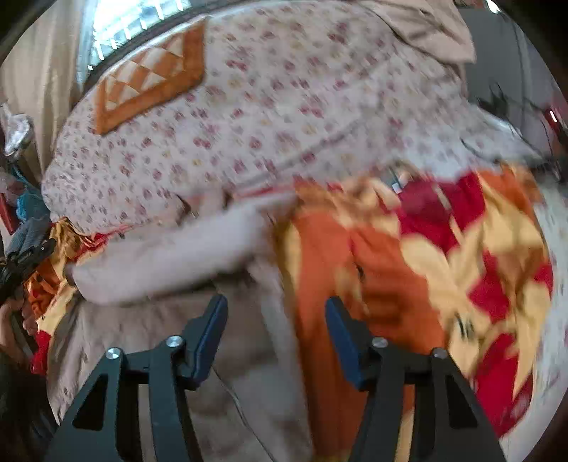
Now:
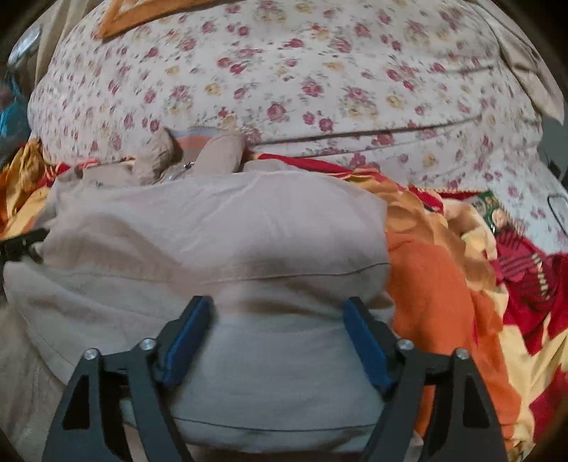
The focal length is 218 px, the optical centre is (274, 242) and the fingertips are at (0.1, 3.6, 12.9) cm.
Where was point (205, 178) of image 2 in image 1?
[205, 215]
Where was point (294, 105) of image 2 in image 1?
[248, 158]
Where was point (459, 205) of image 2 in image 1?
[356, 180]
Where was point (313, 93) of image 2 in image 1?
[256, 147]
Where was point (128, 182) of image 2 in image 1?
[162, 231]
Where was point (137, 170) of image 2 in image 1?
[165, 224]
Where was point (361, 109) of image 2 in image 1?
[288, 147]
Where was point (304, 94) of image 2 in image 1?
[251, 149]
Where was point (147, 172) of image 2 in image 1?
[172, 223]
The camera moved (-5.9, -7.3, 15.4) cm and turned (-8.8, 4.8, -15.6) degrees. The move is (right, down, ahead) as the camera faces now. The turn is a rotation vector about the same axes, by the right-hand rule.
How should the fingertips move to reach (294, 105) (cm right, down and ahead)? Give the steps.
Match in image 1: (248, 158)
Lens distortion: too large to triangulate
Depth by eye ≈ 24.2 cm
Right of the camera ≈ 2.6 cm
Down from the camera ≈ -17.8 cm
From the fingertips = (right, down, depth) - fingertips = (2.6, -17.8, 24.2) - (0.1, 3.6, 12.9) = (2.5, -21.4, 11.3) cm
Between the fingers? no
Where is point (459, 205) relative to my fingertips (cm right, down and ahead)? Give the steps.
Match in image 1: (356, 180)
Lens distortion: too large to triangulate
Depth by eye ≈ 16.4 cm
Right of the camera ≈ 19.4 cm
Down from the camera ≈ -3.9 cm
From the fingertips = (right, down, depth) - fingertips = (19.4, -3.9, 16.4) - (0.1, 3.6, 12.9) = (19.3, -7.5, 3.5) cm
Between the fingers? no
